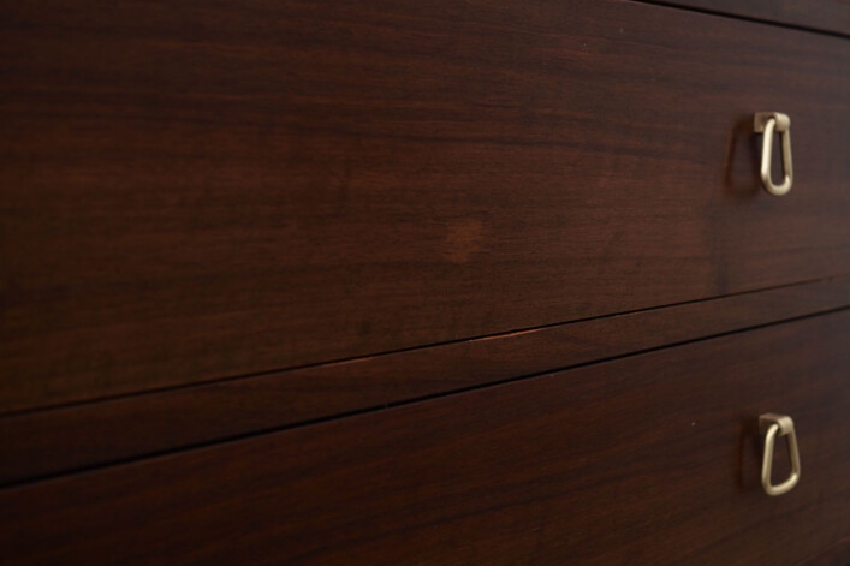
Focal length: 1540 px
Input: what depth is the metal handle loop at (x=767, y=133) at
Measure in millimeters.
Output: 966 millimeters
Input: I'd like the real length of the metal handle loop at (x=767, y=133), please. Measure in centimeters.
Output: 5.2 centimeters
